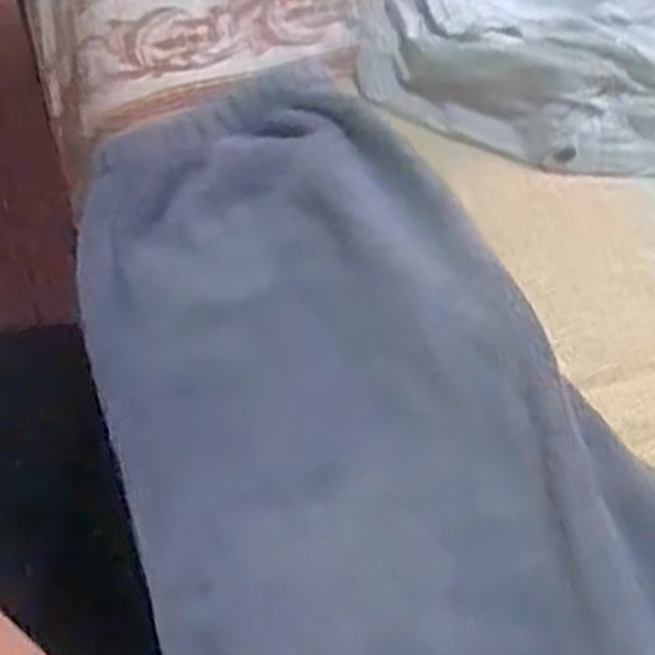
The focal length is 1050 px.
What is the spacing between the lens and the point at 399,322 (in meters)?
0.561

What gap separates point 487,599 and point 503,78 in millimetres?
371

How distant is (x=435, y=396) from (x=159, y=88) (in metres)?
0.354

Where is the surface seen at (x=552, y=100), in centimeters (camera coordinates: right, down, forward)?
(14.7, -14.6, 68.7)

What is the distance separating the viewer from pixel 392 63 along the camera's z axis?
738 millimetres

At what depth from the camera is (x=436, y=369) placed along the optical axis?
54.6cm

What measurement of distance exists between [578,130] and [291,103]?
192 millimetres

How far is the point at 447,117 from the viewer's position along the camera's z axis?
0.709 m

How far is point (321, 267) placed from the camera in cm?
58.7

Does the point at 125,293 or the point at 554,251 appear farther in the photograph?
the point at 554,251

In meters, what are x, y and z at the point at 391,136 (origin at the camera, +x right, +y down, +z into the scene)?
(0.039, -0.115, 0.643)

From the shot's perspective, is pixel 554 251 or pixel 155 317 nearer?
pixel 155 317

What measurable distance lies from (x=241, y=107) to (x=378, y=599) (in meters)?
0.322

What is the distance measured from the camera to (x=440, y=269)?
22.81 inches

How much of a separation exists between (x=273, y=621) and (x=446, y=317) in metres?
0.187

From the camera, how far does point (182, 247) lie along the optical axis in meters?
0.604

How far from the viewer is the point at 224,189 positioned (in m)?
0.621

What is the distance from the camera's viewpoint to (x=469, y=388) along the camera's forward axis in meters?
0.537

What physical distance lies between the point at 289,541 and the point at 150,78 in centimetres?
40.2

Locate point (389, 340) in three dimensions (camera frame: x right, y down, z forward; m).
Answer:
(0.033, 0.007, 0.557)
